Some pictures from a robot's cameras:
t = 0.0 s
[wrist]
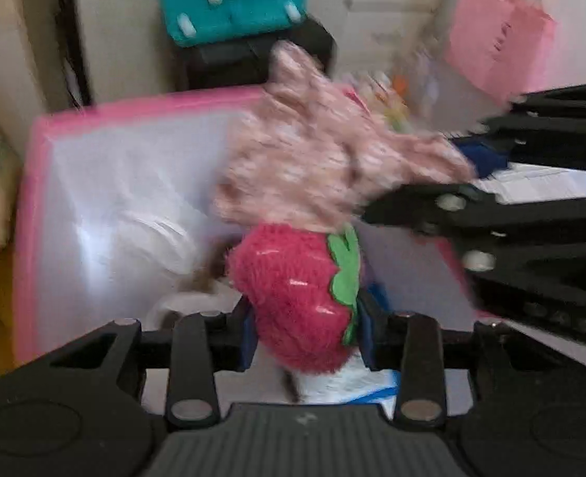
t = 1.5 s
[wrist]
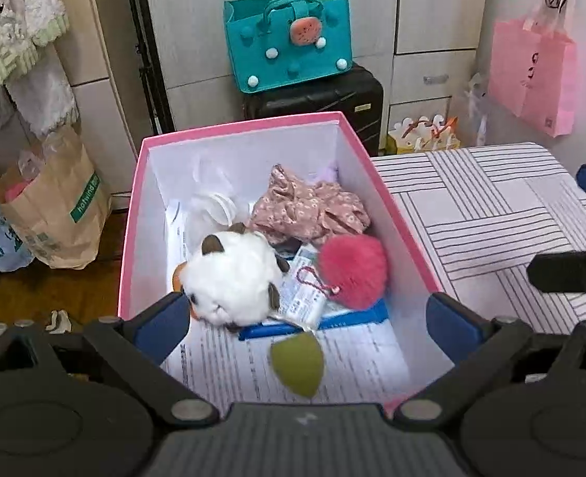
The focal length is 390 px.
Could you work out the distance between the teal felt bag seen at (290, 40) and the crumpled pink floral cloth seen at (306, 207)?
~25.3 inches
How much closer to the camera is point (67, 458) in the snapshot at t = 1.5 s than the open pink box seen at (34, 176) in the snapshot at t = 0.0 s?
5.9 inches
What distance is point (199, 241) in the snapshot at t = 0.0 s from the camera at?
~9.2 inches
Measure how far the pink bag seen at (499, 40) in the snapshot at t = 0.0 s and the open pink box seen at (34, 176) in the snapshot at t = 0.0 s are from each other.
~40.9 inches
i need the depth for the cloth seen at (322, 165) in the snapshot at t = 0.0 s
~5.8 inches
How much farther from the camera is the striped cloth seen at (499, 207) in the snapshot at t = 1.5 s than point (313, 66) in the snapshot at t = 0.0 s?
10.9 inches
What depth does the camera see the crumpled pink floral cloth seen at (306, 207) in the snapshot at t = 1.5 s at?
~12.9 inches
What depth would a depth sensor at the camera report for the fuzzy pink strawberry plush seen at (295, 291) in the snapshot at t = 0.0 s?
~5.1 inches
